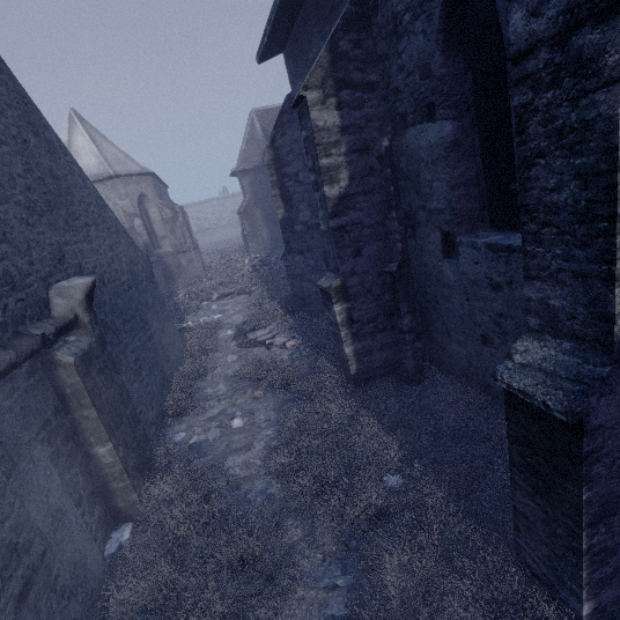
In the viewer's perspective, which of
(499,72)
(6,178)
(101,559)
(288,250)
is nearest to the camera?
(499,72)

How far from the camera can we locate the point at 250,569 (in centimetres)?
371

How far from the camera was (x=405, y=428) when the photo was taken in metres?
5.29

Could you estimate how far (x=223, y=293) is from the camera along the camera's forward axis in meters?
19.1

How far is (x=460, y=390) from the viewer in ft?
17.0

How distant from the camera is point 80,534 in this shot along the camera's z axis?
4.00m

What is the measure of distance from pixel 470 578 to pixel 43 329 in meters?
5.03

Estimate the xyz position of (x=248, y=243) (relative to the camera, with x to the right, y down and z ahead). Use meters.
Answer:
(-5.21, -5.72, 32.09)

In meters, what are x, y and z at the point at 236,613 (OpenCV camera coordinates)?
(-0.66, 2.75, 3.39)

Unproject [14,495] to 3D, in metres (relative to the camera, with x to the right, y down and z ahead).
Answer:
(-2.45, 1.55, 3.23)

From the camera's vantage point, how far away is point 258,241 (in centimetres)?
3244

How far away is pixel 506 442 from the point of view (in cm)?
427

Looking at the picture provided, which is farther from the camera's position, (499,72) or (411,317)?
(411,317)

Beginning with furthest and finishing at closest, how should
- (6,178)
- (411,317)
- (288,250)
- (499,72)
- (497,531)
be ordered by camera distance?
(288,250), (411,317), (6,178), (499,72), (497,531)

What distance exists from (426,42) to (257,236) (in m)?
28.8

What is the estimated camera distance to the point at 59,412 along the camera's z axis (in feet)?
14.8

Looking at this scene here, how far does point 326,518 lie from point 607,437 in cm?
311

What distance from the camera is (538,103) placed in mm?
1997

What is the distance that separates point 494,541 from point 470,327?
8.72 feet

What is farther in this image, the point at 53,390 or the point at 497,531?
the point at 53,390

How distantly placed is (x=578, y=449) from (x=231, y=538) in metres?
3.66

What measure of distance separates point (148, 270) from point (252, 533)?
783 centimetres
